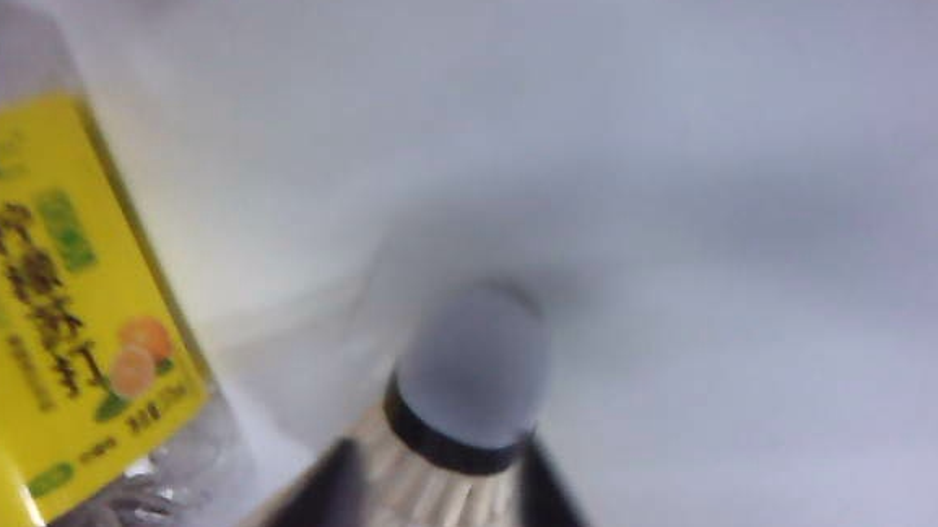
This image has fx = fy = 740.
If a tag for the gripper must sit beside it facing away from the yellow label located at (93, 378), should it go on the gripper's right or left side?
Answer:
right
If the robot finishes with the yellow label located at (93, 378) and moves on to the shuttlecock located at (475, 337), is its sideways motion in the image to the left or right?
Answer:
right
